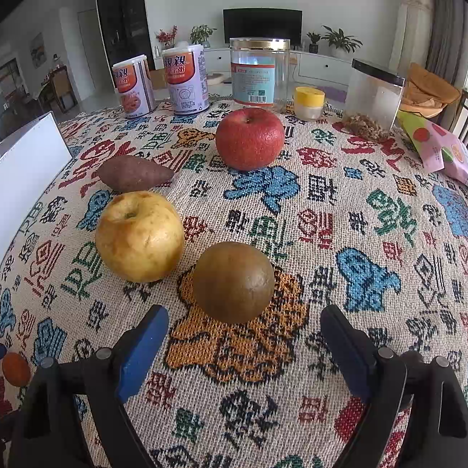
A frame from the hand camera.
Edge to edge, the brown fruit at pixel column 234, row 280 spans 4.5 cm.
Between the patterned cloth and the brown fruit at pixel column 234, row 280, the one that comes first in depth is the brown fruit.
